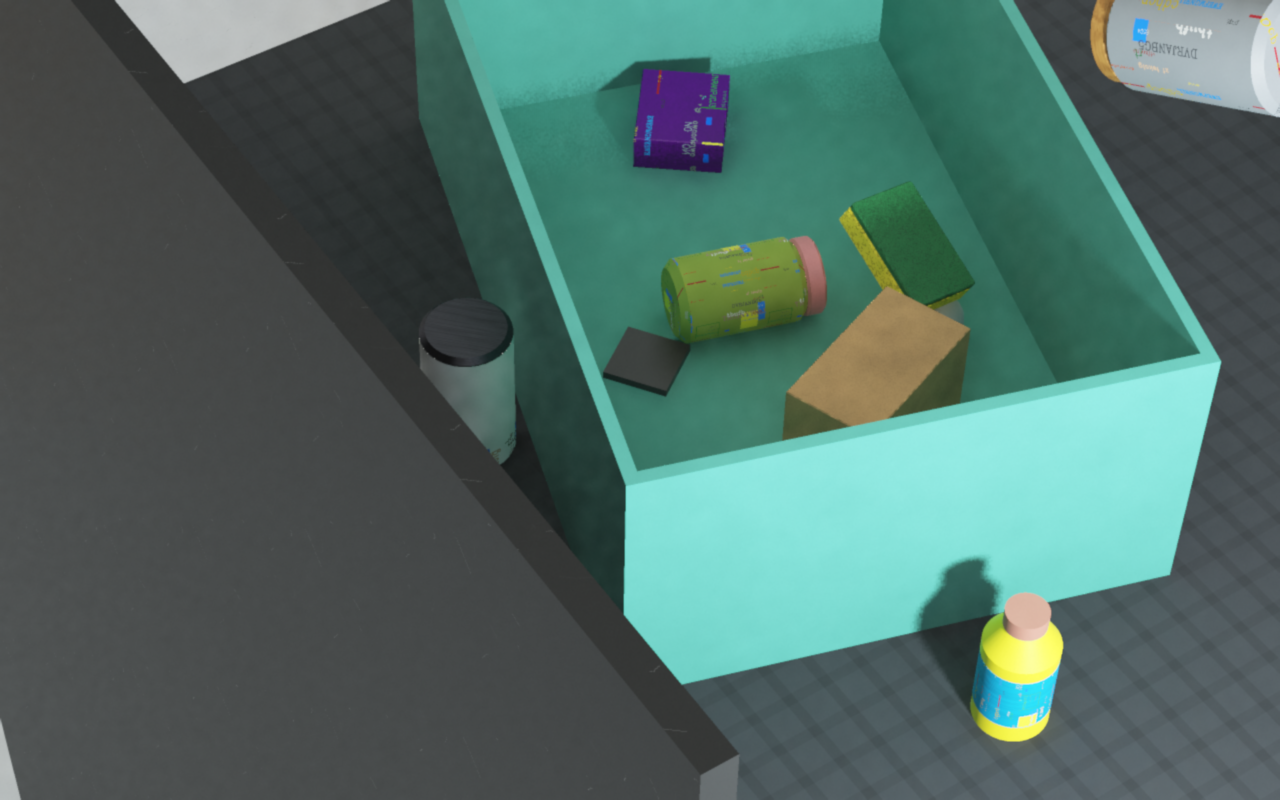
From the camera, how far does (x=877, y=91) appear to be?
2.366 metres

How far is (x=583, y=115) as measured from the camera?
92.17 inches

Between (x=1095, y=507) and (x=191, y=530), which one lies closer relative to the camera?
(x=191, y=530)

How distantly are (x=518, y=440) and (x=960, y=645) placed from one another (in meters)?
0.359

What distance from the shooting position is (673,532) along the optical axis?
6.034 ft

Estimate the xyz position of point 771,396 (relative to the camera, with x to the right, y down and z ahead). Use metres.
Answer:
(0.097, -0.003, 2.138)

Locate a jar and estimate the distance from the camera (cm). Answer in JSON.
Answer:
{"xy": [743, 288], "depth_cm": 213.4}

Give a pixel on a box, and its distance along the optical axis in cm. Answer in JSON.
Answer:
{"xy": [681, 121], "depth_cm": 229.2}

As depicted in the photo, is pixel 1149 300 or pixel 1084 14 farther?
pixel 1084 14

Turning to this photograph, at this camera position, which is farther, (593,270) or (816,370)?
(593,270)

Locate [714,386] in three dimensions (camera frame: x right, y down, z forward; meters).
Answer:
(0.055, -0.010, 2.144)

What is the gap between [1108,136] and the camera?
7.672ft

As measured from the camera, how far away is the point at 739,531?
6.095 ft

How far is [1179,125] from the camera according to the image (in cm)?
234.8

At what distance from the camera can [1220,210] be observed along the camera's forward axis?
228.2 cm

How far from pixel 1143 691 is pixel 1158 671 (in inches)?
0.83

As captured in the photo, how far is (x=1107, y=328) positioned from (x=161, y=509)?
0.668 metres

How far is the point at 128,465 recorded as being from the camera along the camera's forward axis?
1889 millimetres

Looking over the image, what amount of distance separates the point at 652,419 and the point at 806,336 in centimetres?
14.4
